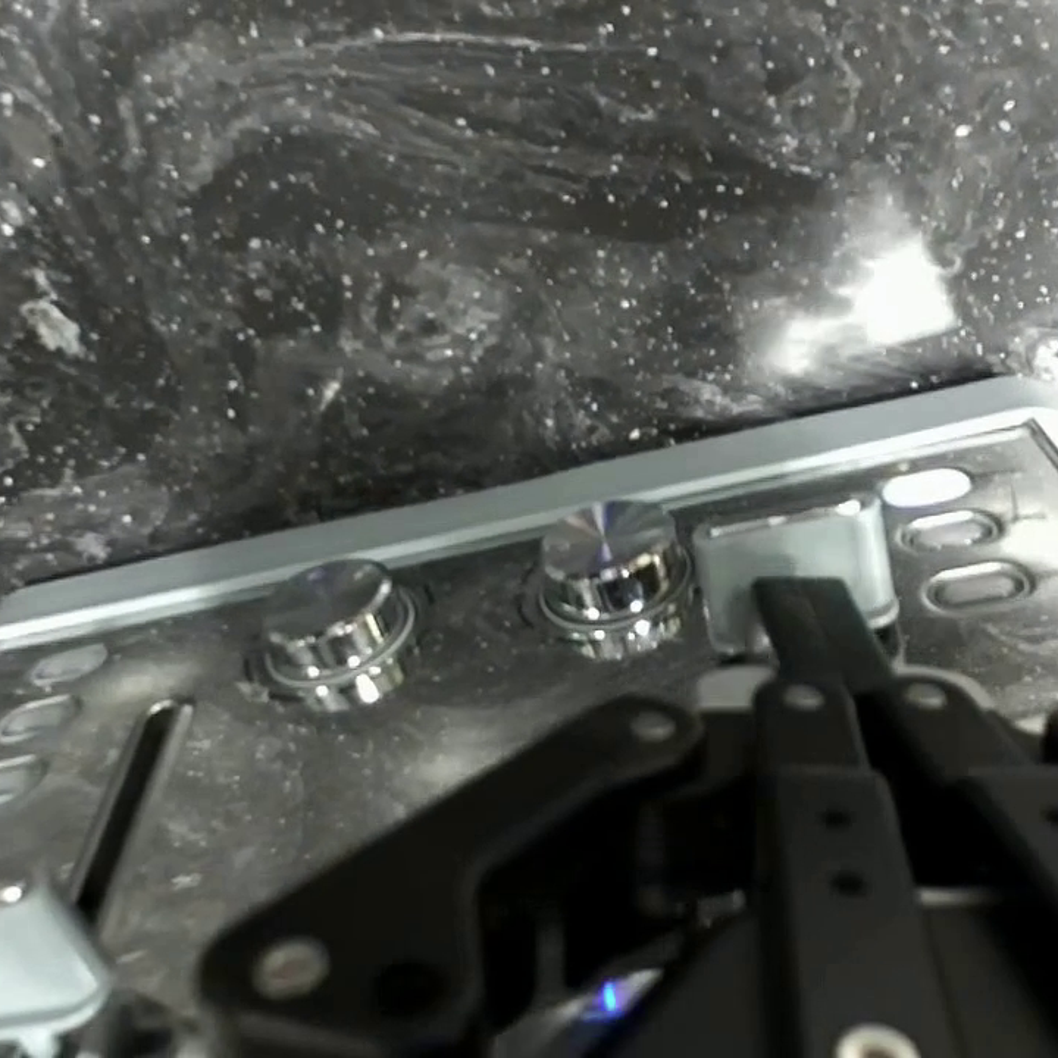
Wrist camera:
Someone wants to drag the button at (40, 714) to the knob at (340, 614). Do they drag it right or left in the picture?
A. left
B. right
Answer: B
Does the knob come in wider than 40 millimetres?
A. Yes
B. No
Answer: B
